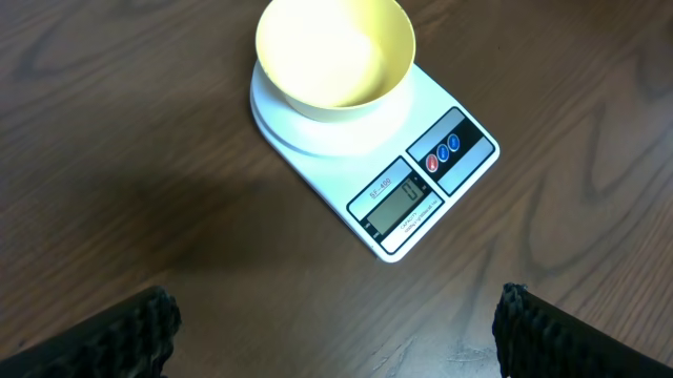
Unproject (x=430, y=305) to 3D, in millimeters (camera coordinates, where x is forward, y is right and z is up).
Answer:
(279, 75, -95)

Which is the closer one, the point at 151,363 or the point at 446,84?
the point at 151,363

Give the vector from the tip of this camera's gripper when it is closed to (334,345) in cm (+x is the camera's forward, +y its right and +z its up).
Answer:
(17.2, -0.3, -8.9)

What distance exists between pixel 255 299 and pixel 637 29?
0.491 m

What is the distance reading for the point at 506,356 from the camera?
0.299ft

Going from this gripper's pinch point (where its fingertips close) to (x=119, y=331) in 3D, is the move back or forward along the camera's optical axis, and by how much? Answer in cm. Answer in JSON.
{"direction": "back", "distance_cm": 2.4}

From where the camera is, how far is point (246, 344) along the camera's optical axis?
264mm

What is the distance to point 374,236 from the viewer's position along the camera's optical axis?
0.277 m

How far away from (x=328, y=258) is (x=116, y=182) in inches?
7.87

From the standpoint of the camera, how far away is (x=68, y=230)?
286 millimetres

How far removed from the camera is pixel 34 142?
0.309 meters

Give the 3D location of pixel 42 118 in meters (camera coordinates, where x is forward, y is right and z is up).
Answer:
(0.316, -0.278, 0.067)

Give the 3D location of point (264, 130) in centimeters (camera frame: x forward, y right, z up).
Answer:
(29.7, -6.5, 5.1)

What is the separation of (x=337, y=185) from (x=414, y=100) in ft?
0.356

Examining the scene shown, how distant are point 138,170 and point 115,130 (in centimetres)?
4.9

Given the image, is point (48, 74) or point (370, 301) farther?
point (48, 74)

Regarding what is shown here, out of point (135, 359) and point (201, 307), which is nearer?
point (135, 359)

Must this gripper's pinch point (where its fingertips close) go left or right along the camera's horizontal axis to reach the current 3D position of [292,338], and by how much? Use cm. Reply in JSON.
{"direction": "left", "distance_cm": 3.6}

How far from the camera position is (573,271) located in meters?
0.293

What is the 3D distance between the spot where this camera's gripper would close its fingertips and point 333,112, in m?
0.175

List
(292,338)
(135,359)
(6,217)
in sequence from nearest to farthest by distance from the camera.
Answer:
1. (135,359)
2. (292,338)
3. (6,217)

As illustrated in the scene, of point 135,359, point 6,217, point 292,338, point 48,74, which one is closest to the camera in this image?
point 135,359

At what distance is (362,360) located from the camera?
26.4 cm

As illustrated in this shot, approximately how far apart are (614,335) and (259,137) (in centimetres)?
34.8

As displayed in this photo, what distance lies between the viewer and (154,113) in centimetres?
32.2

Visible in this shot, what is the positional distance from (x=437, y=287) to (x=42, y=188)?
0.352 m

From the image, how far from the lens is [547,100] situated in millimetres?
344
